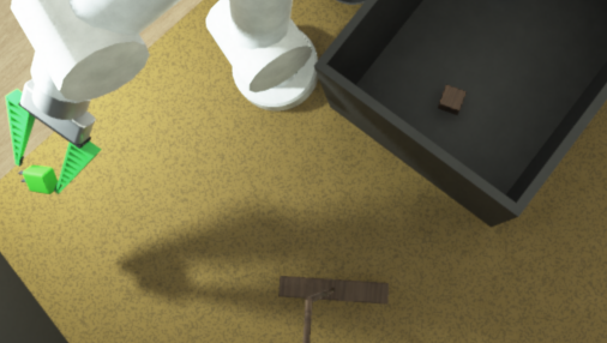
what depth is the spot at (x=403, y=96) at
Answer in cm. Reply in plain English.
Somewhere near 101.4 cm.
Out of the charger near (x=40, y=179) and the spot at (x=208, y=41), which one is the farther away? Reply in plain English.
Farther: the spot at (x=208, y=41)
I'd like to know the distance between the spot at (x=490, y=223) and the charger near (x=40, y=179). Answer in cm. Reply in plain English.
Approximately 61.2 cm.
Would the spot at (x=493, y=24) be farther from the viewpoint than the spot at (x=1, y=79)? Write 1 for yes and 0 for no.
0
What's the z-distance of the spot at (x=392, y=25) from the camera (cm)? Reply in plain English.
Looks like 97.3 cm.
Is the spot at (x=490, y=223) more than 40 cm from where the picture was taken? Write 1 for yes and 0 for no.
1
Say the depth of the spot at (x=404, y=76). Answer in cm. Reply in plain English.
That's 101.8 cm.
